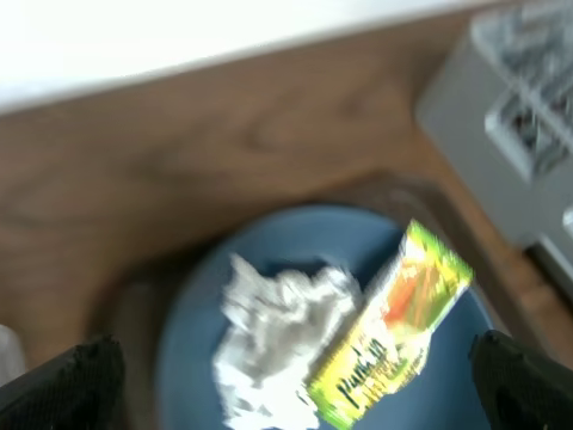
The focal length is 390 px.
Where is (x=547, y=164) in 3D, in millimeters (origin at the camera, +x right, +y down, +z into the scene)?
(195, -38, 284)

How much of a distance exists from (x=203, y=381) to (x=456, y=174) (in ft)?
0.933

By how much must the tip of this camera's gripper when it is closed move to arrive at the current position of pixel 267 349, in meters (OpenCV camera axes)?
(-0.013, 0.049, 0.144)

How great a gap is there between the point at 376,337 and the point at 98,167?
0.259 metres

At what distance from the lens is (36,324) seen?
0.877ft

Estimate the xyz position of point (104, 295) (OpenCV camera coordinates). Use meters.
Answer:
(-0.131, 0.058, 0.281)

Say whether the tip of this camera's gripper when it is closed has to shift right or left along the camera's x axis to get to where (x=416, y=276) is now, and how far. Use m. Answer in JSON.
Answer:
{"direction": "right", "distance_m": 0.084}

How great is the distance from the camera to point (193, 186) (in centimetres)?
33.0

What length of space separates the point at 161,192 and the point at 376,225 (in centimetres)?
17.6

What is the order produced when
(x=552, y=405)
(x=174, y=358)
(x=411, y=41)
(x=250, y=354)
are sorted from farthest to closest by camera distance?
(x=411, y=41) > (x=250, y=354) > (x=174, y=358) > (x=552, y=405)

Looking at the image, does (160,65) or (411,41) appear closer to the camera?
(160,65)

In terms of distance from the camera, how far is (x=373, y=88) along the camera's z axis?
0.407 m

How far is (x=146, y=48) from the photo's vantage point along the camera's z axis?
13.79 inches

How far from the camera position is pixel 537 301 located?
0.316 metres

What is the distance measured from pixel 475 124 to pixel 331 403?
0.251 m

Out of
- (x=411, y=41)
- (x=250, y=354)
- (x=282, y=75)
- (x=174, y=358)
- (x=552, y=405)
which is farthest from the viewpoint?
(x=411, y=41)

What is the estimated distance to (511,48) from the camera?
13.59 inches

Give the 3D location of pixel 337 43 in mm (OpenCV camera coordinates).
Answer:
(57, -191, 431)

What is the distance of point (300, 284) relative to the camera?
0.257 meters

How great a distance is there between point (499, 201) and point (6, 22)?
411mm

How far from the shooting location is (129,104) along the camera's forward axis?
36.1cm

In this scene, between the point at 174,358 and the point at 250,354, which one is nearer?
the point at 174,358

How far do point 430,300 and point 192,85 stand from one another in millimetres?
290

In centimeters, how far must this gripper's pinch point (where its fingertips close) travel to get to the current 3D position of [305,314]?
15.9

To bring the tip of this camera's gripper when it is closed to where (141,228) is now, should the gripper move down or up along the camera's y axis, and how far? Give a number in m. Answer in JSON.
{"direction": "up", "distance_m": 0.023}

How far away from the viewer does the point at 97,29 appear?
12.48 inches

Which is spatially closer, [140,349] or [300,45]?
[140,349]
